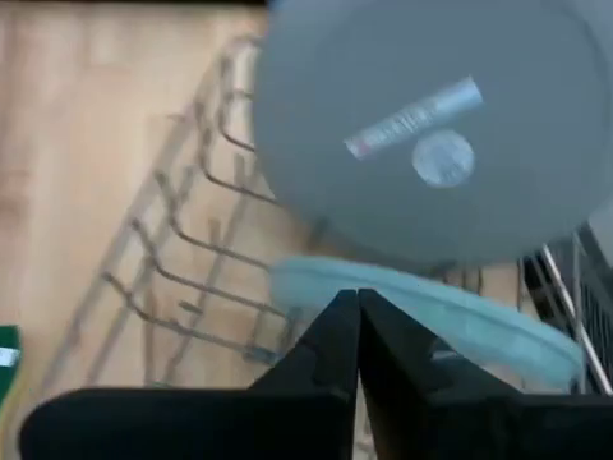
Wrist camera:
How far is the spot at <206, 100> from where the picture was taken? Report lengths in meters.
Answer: Maybe 0.445 meters.
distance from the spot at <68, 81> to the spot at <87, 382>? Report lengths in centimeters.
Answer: Estimated: 30.5 centimeters.
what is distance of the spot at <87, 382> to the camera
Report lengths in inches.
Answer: 12.3 inches, roughly.
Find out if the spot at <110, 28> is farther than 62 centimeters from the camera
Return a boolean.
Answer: False
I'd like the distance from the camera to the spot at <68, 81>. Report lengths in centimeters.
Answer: 43.2 centimeters or so.
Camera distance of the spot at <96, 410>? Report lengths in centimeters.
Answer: It's roughly 3.5 centimeters from the lens.
